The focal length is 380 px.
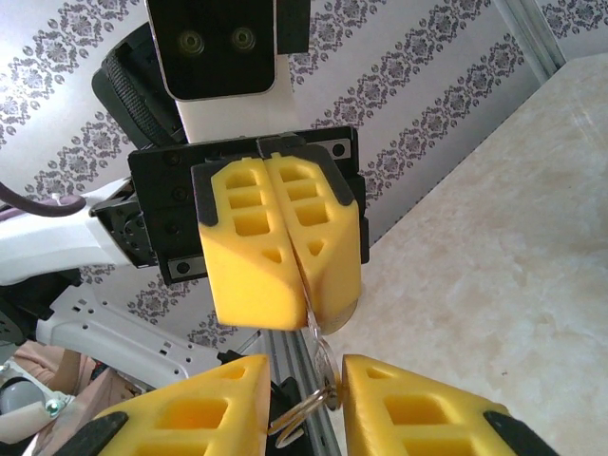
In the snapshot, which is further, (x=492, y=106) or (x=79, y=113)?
(x=492, y=106)

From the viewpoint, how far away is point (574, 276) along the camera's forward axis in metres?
0.378

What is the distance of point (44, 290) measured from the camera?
1.288ft

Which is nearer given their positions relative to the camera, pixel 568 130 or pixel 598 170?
pixel 598 170

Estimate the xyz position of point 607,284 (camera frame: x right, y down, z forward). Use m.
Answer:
(0.287, 0.050, 0.349)

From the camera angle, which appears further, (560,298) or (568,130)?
(568,130)

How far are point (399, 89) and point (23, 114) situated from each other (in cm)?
65.3

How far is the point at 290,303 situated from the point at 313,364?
523mm

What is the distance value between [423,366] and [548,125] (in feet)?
1.439

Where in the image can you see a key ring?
(302, 415)

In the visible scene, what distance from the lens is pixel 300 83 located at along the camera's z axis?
681 millimetres

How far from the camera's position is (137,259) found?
0.289 m

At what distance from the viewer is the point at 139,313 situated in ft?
2.428

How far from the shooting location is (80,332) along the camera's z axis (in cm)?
39.1

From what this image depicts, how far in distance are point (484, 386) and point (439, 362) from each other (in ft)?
0.206

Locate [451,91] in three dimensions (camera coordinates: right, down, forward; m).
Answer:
(0.291, -0.277, 0.733)

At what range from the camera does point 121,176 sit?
0.652 meters

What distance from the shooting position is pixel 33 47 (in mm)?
575
